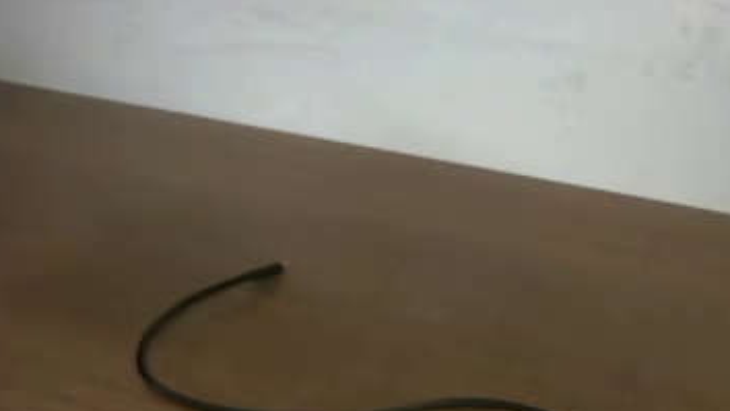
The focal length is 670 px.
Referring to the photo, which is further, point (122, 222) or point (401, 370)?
point (122, 222)

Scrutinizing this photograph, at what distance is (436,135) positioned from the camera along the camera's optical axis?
655mm

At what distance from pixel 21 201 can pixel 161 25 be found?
25.1cm

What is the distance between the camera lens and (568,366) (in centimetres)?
38.0

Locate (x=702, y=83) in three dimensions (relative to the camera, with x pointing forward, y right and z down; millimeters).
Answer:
(533, 284, -104)

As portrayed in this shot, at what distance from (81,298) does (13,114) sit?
389mm

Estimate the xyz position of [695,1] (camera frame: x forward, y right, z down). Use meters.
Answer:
(0.512, 0.267, -0.166)

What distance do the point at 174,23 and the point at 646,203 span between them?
0.505m

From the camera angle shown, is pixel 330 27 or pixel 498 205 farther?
pixel 330 27

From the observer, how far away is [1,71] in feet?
2.795

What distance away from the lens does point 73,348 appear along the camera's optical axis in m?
0.403

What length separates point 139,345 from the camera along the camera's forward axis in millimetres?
400

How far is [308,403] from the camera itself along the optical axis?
1.171 feet

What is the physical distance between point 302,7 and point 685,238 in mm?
411

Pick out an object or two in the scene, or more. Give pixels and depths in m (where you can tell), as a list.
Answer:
- cable (411, 409)
- pale wall (473, 5): 0.591 m

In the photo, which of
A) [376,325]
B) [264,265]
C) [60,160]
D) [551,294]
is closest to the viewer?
[376,325]

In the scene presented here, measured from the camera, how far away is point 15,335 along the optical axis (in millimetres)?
416

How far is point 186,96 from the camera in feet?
2.488
